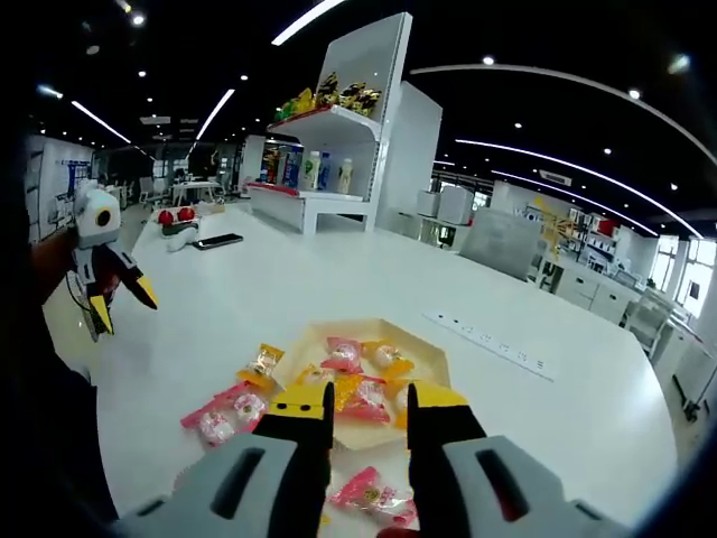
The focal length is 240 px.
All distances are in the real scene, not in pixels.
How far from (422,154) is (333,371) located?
3.38 metres

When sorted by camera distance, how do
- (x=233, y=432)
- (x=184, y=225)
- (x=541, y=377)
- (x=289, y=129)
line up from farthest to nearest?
(x=289, y=129), (x=184, y=225), (x=541, y=377), (x=233, y=432)

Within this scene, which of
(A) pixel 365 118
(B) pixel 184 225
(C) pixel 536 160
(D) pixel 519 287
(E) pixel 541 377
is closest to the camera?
(E) pixel 541 377

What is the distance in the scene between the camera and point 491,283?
73.3 centimetres

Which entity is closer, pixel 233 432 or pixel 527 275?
pixel 233 432

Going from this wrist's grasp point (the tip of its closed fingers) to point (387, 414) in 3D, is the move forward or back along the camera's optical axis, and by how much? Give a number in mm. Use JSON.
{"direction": "forward", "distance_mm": 78}

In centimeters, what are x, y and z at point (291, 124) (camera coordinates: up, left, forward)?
(75.6, 40.2, 102.0)

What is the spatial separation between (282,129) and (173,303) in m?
1.19

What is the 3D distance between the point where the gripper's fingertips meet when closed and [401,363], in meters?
0.17

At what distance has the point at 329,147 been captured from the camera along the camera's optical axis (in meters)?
1.17

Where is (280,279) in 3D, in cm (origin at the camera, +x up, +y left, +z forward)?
(-2.3, 19.6, 49.9)

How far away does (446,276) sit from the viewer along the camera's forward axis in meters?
0.72

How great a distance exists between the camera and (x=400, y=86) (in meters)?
2.31

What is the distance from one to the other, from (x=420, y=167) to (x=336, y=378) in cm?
333.9

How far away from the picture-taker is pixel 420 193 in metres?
2.60

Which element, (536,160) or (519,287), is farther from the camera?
(536,160)

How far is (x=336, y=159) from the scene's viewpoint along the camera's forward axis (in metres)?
1.15

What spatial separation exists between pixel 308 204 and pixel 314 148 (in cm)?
61.0

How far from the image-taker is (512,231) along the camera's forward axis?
1.21m

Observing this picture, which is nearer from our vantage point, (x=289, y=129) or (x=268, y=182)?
(x=289, y=129)

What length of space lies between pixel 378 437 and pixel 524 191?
294.69 inches

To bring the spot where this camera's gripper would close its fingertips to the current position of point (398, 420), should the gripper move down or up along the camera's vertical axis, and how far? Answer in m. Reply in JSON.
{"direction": "down", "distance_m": 0.100}

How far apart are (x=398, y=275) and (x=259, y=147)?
7173 millimetres

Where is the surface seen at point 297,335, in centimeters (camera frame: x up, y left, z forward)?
(-10.0, 10.7, 33.4)

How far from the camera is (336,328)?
0.33m

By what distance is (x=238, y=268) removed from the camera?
511 mm

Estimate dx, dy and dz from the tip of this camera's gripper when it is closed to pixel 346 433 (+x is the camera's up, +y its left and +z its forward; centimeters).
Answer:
(-10.4, 3.3, 6.2)
